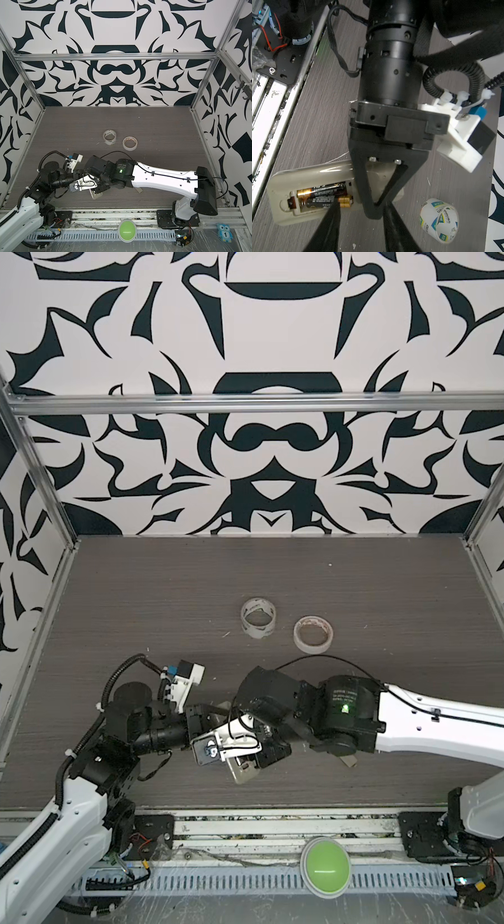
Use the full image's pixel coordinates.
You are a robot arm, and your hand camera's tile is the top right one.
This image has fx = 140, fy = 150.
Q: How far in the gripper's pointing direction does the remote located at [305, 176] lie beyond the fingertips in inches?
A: Roughly 1.4 inches.
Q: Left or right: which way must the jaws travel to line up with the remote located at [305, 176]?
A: Confirmed: left.
